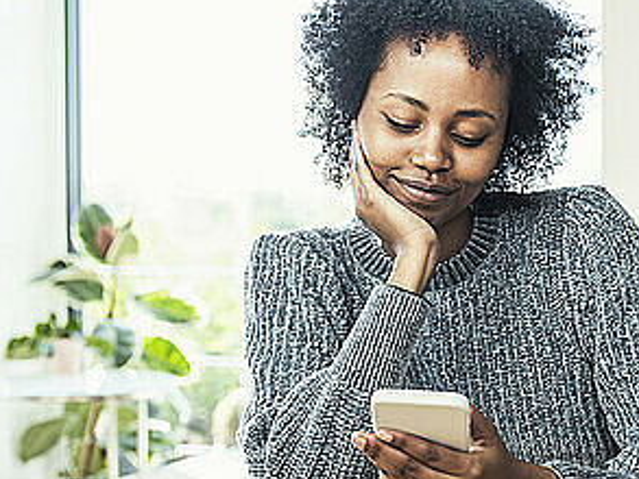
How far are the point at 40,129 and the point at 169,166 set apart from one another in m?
0.40

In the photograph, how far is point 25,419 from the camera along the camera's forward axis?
3.75m

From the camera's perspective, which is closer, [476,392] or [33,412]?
[476,392]

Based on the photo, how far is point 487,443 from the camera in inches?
49.8

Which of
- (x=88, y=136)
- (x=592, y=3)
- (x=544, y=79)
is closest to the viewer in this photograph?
(x=544, y=79)

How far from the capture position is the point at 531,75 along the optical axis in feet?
5.76

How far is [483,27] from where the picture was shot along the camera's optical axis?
66.1 inches

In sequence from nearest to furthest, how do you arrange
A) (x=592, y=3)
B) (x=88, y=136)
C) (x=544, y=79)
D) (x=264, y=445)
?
1. (x=264, y=445)
2. (x=544, y=79)
3. (x=592, y=3)
4. (x=88, y=136)

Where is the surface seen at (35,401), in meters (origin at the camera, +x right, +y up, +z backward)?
(-0.75, -0.43, -3.47)

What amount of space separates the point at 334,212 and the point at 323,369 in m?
2.14

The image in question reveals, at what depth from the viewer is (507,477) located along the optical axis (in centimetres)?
127

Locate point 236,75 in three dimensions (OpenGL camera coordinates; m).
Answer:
(-0.23, 0.47, -3.77)

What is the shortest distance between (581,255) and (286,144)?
2.15 metres

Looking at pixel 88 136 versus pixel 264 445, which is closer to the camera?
pixel 264 445

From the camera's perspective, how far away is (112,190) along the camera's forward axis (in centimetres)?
392

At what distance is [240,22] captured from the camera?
376cm

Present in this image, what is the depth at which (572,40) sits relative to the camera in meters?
1.80

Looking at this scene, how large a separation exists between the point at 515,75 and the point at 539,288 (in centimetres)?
29

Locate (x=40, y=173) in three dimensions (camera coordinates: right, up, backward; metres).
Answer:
(-0.82, 0.19, -3.90)

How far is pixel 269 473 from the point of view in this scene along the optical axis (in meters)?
1.44

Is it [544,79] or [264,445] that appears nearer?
[264,445]

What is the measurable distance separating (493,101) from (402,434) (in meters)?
0.58

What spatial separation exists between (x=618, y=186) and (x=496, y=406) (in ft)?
5.80
